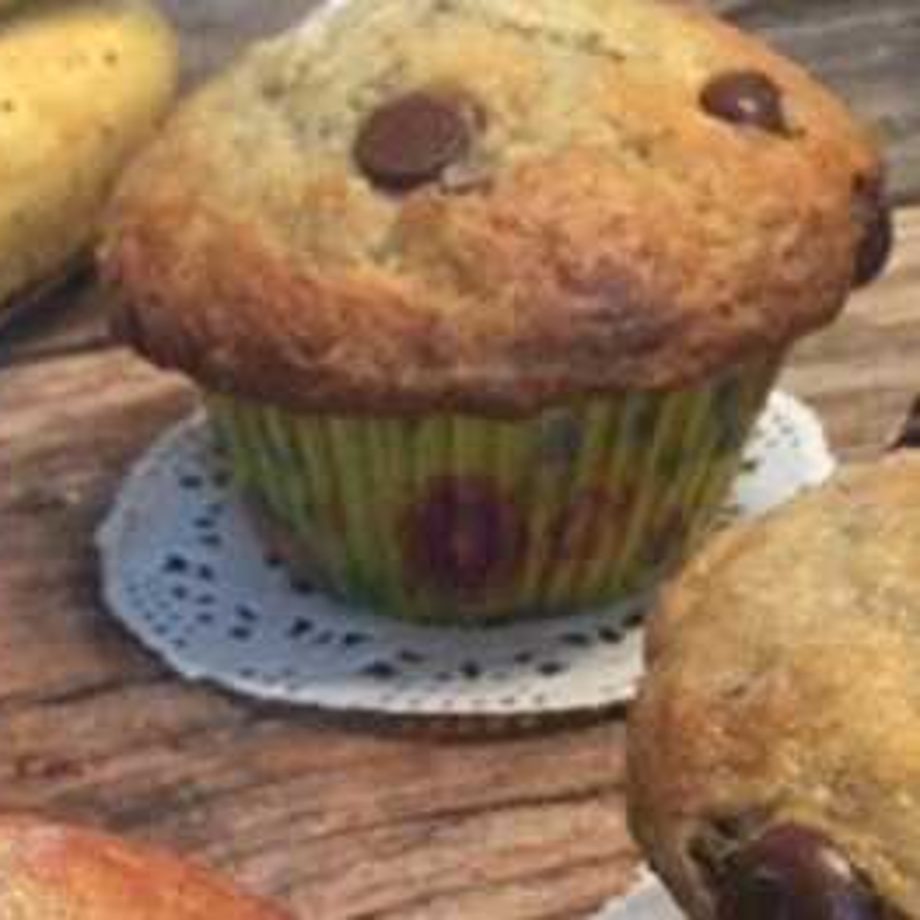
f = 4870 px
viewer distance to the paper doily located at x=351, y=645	62 centimeters
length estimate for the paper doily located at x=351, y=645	10 centimeters
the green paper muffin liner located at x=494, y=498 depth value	61 centimeters
